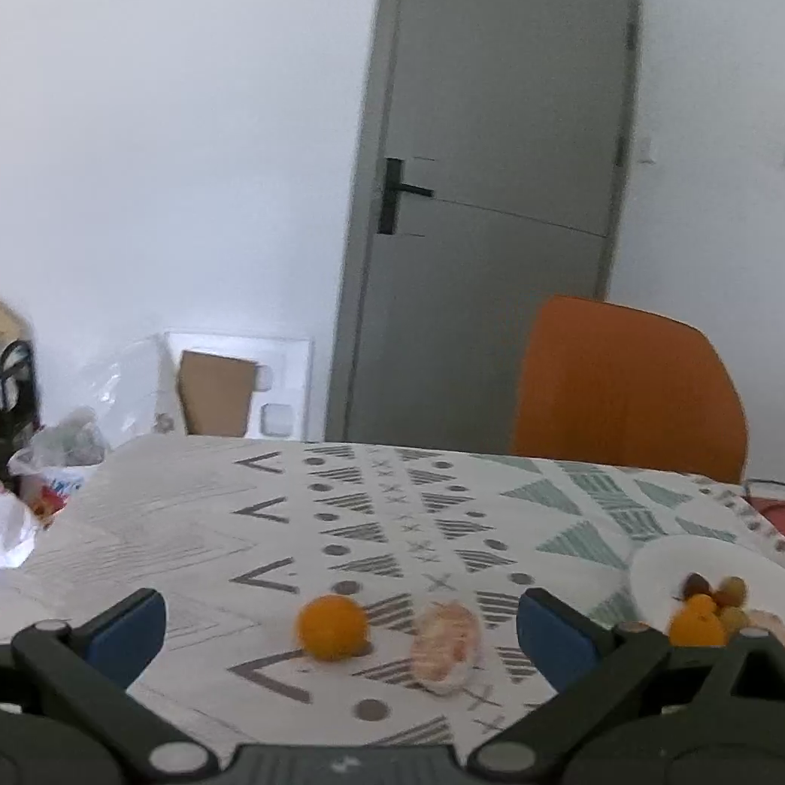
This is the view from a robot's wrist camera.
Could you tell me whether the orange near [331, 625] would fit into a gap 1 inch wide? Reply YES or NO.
NO
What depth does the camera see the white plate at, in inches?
14.5 inches
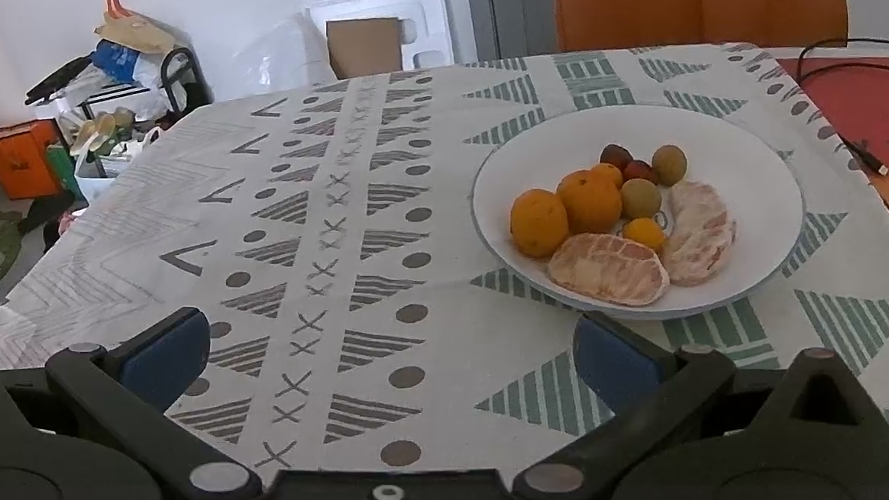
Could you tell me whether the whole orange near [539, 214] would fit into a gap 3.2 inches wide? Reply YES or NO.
YES
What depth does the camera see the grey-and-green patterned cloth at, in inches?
12.3 inches
